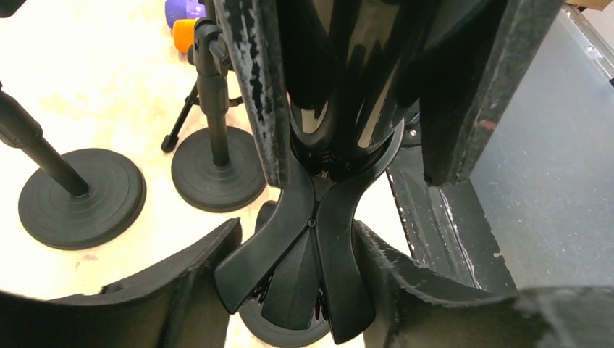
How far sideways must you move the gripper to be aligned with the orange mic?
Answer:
left: 16.0 centimetres
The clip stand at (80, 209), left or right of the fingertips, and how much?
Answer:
left: 21.8 centimetres
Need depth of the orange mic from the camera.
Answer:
about 41.0 centimetres
